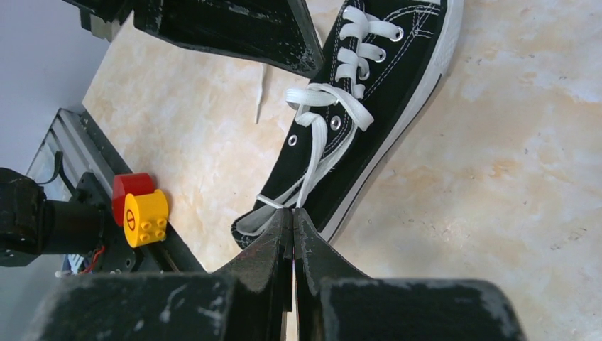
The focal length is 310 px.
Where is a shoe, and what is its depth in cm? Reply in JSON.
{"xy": [390, 45], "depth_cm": 20.5}
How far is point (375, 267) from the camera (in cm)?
21.2
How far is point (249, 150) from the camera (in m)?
0.296
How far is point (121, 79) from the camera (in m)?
0.466
